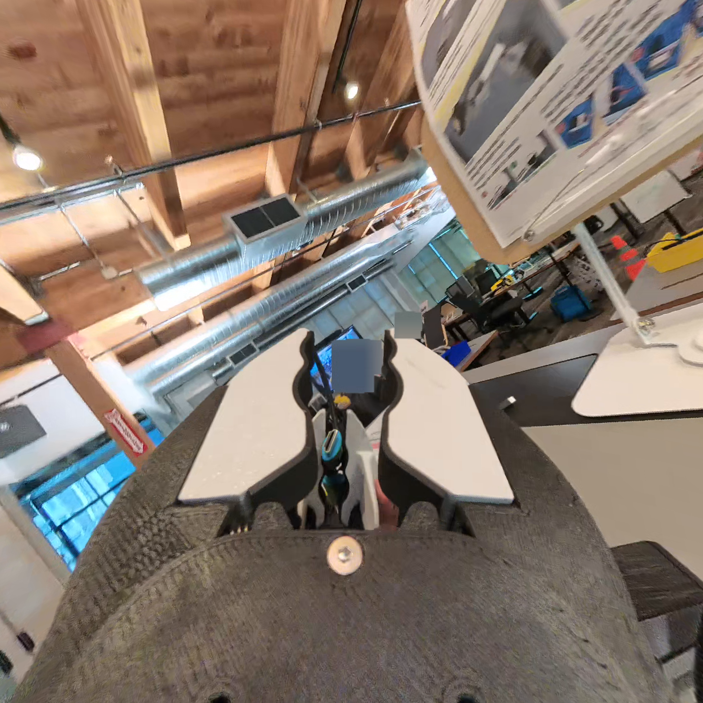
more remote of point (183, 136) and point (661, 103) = point (183, 136)
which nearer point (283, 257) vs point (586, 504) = point (586, 504)
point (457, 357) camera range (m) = 2.5
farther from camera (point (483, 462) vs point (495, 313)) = point (495, 313)
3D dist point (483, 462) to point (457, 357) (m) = 2.6
